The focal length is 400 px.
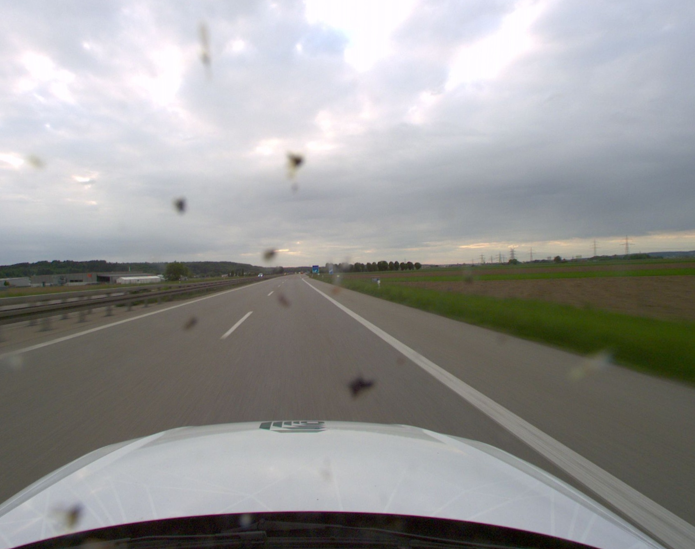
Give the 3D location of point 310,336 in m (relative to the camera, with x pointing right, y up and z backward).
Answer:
(-0.94, -1.43, -9.29)

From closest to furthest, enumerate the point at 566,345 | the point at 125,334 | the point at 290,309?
1. the point at 566,345
2. the point at 125,334
3. the point at 290,309

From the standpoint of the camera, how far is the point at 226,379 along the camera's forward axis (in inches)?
219

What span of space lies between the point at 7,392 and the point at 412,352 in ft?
20.7

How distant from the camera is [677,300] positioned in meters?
28.6

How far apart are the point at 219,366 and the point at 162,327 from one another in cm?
535

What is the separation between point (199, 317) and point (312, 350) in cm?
687

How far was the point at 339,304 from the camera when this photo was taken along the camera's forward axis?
1882cm

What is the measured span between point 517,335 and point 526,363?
316 centimetres

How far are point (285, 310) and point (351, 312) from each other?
290cm

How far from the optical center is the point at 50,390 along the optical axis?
466 centimetres

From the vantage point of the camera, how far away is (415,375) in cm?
595

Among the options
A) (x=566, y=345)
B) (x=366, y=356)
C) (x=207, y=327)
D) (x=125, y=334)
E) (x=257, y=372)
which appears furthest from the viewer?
(x=207, y=327)

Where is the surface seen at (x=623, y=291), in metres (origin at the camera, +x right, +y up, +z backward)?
(22.66, -1.37, -37.63)

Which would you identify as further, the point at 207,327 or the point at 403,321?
the point at 403,321

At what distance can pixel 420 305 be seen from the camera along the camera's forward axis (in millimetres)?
17490

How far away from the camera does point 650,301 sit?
2819 centimetres

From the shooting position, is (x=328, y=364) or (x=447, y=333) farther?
(x=447, y=333)

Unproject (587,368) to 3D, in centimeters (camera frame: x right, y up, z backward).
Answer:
(355, -140, -671)

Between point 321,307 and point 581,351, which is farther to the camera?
point 321,307

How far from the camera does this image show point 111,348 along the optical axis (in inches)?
296

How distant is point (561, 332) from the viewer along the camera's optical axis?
917 cm

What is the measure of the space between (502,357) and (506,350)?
0.75 metres
